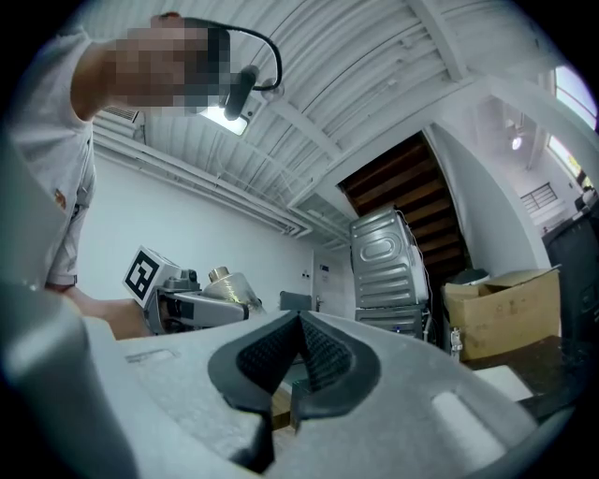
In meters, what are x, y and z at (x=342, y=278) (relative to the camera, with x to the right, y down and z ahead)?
(1.052, 1.046, 3.487)

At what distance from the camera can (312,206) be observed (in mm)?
2558

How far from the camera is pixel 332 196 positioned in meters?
1.99

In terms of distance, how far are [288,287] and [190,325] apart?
2399 millimetres

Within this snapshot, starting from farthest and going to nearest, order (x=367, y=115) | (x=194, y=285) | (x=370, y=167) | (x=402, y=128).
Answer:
(x=370, y=167) > (x=367, y=115) > (x=402, y=128) > (x=194, y=285)

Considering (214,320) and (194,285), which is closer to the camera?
(214,320)

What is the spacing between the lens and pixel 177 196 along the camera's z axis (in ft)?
5.54

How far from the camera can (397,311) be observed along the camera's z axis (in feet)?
2.62

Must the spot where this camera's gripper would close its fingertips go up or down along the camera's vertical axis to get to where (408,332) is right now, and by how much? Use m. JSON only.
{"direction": "down", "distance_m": 0.564}

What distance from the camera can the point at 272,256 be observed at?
7.930ft

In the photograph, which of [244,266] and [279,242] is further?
[279,242]

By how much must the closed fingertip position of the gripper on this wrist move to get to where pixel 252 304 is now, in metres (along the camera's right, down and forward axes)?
(-0.057, 0.035, 0.063)

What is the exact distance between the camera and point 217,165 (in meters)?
1.83

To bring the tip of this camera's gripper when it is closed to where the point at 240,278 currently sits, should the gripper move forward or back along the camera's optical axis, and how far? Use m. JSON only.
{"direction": "forward", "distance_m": 0.077}

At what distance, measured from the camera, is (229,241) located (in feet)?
6.61

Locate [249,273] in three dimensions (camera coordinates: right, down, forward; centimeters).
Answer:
(-78.2, 54.4, 203.4)

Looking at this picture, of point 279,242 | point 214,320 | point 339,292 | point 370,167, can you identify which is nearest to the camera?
point 214,320

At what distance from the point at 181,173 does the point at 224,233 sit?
3.537ft

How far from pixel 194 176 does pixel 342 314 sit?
3.92 meters

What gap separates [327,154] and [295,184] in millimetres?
681

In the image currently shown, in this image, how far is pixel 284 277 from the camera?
7.893 ft

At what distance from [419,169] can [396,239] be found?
1145 millimetres

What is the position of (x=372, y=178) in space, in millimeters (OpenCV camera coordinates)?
(936, -788, 1677)

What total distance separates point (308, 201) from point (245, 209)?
1090 millimetres

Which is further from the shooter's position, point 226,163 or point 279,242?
point 279,242

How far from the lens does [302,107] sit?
118.0cm

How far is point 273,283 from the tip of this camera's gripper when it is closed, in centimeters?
228.1
